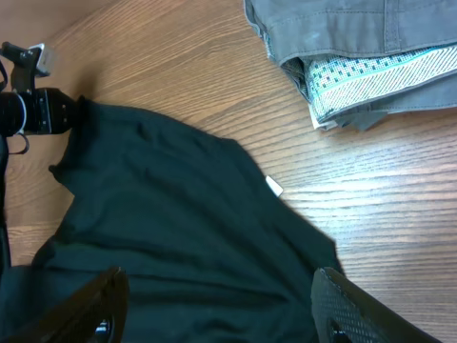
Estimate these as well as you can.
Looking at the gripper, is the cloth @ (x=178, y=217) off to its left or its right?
Left.
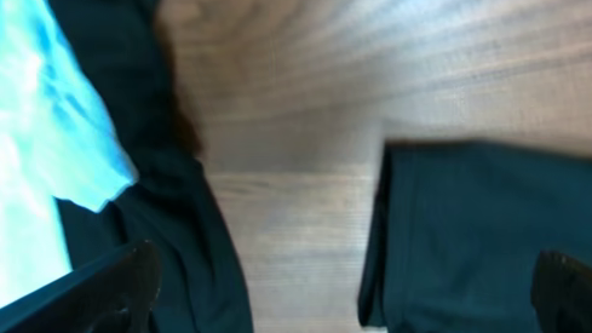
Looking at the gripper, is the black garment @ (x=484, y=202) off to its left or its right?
Right.
